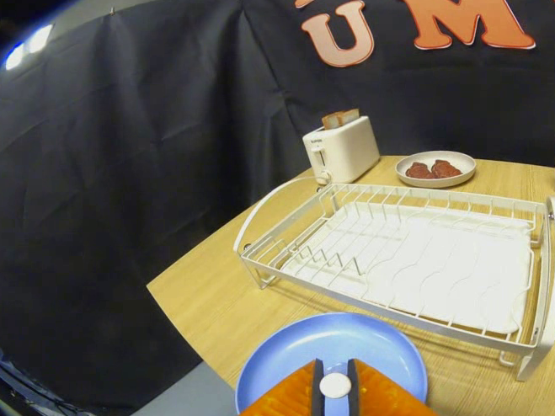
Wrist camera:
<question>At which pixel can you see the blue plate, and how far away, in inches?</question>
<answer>(375, 341), 9.1in</answer>
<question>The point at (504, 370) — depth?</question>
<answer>5.5in</answer>
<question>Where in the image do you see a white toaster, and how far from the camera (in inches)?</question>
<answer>(340, 149), 24.3in</answer>
